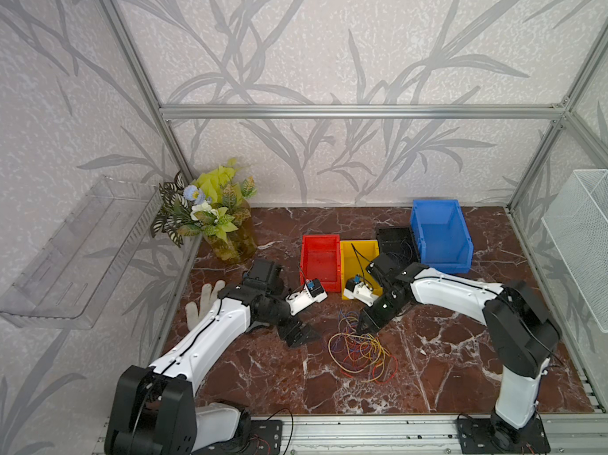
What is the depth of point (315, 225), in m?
1.18
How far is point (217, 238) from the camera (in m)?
0.91
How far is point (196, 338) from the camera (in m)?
0.50
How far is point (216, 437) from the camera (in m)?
0.58
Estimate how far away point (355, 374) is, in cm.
83.8
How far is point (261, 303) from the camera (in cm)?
63.1
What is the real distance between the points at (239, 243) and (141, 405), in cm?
72.4
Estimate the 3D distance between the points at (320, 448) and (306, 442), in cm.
3.5
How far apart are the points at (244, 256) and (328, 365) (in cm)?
45.3
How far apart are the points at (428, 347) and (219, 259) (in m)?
0.70
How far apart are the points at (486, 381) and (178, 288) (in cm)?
95.3
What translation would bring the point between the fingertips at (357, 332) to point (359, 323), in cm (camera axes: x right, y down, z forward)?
0.6, -2.9, -2.0
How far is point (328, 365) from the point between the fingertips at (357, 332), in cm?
11.4
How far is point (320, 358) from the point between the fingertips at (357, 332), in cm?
12.2
